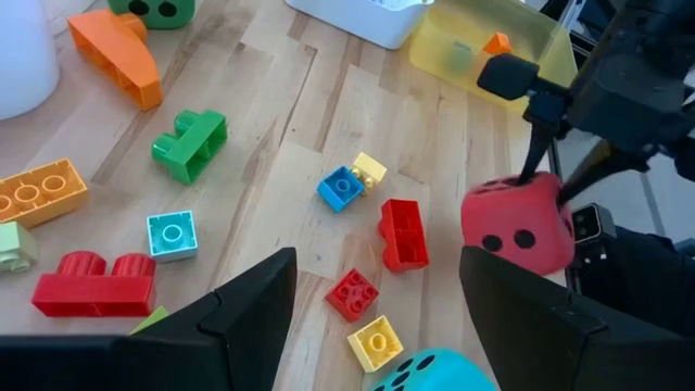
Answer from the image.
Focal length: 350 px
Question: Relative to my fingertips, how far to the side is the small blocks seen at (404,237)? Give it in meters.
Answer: 0.039 m right.

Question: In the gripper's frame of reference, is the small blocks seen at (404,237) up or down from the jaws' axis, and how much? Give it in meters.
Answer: 0.088 m down.

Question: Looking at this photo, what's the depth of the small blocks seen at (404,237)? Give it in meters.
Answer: About 0.323 m.

